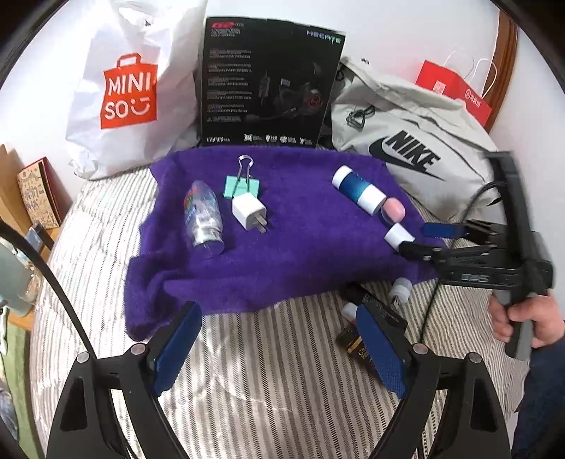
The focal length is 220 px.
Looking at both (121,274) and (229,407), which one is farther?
(121,274)

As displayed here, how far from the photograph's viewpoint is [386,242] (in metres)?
0.26

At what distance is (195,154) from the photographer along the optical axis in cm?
26.6

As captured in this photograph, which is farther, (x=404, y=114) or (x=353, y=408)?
(x=404, y=114)

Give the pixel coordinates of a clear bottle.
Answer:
(202, 219)

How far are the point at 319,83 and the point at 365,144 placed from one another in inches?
5.20

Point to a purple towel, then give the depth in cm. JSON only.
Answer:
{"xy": [300, 253], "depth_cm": 22.8}

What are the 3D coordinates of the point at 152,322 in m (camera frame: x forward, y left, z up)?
(0.145, 0.102, -0.062)

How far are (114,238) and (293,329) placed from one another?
22.9 cm

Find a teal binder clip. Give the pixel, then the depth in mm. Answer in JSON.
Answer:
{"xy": [241, 185], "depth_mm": 257}

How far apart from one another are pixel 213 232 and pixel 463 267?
0.726 ft

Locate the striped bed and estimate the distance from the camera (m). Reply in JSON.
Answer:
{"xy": [265, 381], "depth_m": 0.152}

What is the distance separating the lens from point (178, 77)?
0.20 metres

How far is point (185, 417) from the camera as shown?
12.0 centimetres

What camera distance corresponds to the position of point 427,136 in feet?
0.88

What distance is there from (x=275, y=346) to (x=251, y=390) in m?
0.04

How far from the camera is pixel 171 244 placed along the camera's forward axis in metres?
0.19

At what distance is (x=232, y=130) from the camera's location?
12.68 inches

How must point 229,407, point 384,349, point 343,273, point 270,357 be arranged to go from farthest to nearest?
1. point 343,273
2. point 270,357
3. point 229,407
4. point 384,349

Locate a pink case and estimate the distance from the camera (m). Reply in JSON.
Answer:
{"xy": [394, 211], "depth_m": 0.256}

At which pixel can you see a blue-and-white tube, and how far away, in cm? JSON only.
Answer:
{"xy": [358, 191], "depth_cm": 27.1}

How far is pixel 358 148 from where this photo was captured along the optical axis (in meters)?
0.34

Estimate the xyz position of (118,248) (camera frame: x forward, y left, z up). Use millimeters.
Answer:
(202, 188, -4)
